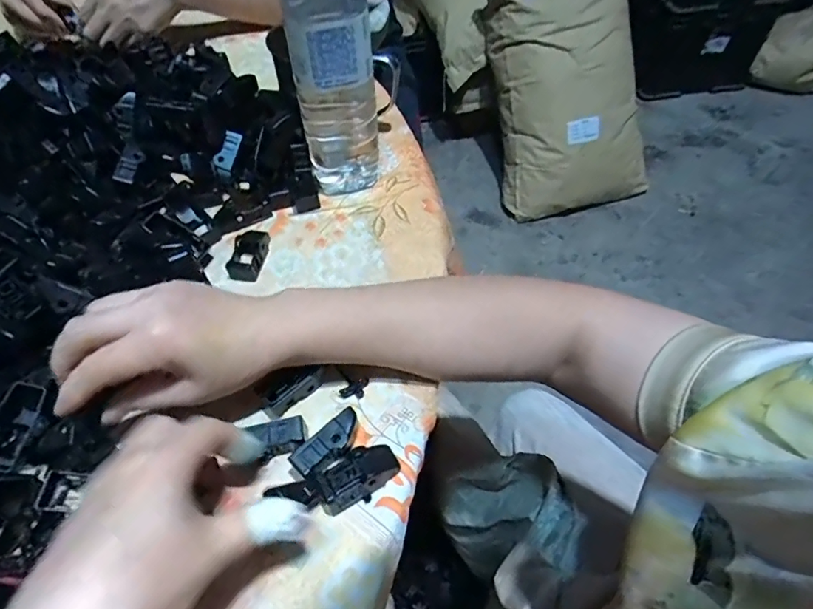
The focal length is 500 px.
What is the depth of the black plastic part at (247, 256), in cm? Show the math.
Opposite edges: (257, 230), (240, 281)
Actual size ≈ 4.4 cm
Size in the image = sqrt((257 - 240)^2 + (281 - 230)^2) = 54 px
Distance from the camera = focal length * actual size / size in the image = 500 * 4.4 / 54 = 40.7 cm
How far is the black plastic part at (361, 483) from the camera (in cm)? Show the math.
Opposite edges: (320, 504), (394, 453)
Actual size ≈ 5.4 cm
Size in the image = sqrt((394 - 320)^2 + (504 - 453)^2) = 90 px
Distance from the camera = focal length * actual size / size in the image = 500 * 5.4 / 90 = 30.0 cm
